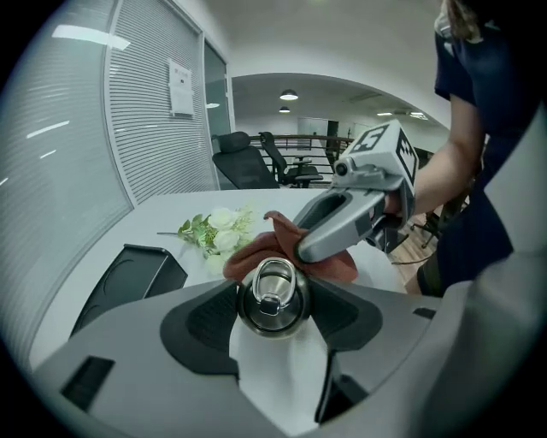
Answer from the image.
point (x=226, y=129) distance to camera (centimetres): 187.6
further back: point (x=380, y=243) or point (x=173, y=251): point (x=173, y=251)
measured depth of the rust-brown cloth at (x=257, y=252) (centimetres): 12.8
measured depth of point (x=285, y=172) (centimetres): 188.0
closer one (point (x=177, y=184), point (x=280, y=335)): point (x=280, y=335)
